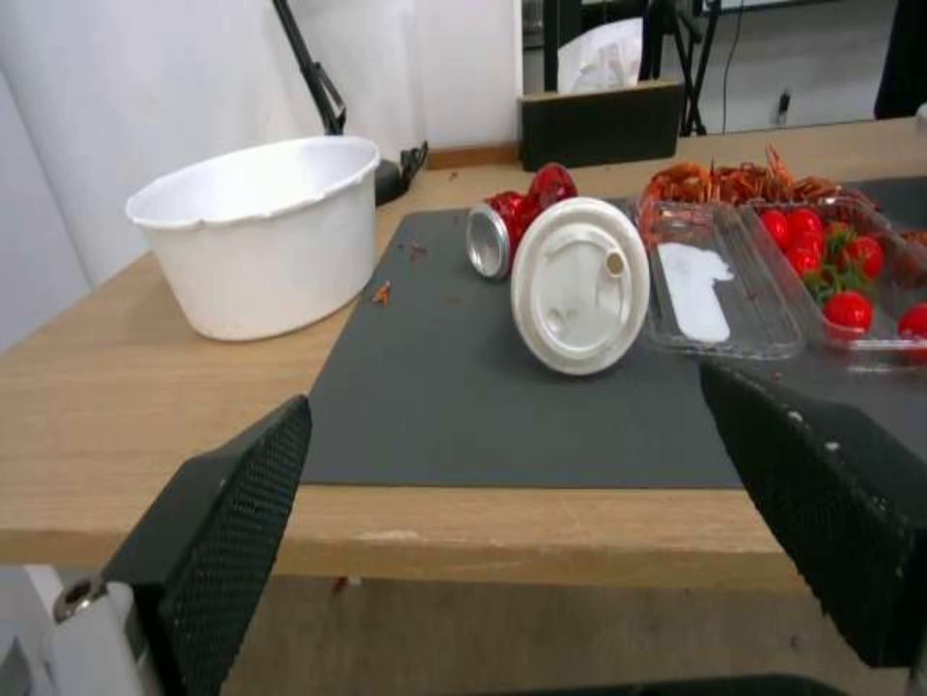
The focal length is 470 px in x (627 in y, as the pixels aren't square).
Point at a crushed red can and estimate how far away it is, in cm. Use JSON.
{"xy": [500, 220], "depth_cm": 42.6}
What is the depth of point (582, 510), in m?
0.25
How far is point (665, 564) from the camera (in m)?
0.23
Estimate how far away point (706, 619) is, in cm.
101.9
